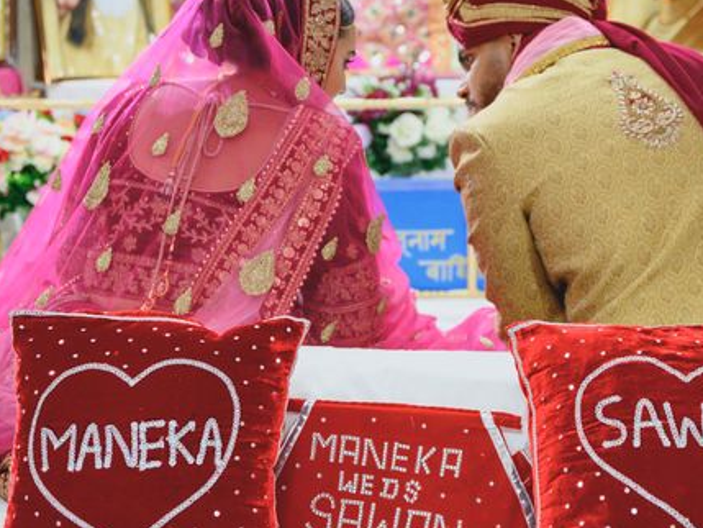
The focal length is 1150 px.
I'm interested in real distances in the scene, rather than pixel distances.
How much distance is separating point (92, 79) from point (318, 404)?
5.03 metres

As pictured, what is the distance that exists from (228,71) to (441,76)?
12.4ft

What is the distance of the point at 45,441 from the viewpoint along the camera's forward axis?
1.51 m

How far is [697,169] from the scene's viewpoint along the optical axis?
1.81 metres

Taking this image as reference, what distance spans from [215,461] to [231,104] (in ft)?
2.73

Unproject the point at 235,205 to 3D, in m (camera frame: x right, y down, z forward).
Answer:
(-0.21, -0.10, 2.08)

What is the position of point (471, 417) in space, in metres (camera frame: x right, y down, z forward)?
(0.18, 0.23, 1.71)

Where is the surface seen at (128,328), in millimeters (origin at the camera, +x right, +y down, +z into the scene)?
(-303, 88, 1575)

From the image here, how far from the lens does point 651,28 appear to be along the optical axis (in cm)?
628

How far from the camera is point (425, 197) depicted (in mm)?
4041

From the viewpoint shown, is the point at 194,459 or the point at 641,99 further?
the point at 641,99

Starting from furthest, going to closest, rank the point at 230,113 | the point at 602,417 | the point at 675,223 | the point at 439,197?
1. the point at 439,197
2. the point at 230,113
3. the point at 675,223
4. the point at 602,417

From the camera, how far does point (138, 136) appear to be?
2120 millimetres

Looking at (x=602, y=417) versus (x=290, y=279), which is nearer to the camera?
(x=602, y=417)

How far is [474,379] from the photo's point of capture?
183 centimetres

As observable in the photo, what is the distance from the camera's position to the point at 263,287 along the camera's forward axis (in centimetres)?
203

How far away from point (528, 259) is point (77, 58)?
5.00 meters

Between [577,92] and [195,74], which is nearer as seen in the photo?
[577,92]

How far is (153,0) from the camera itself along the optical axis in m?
6.34

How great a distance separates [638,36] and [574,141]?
0.31 meters

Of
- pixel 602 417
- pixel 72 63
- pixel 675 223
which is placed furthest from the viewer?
pixel 72 63

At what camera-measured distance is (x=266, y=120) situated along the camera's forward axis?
212 centimetres

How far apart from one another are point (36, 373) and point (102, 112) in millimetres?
769
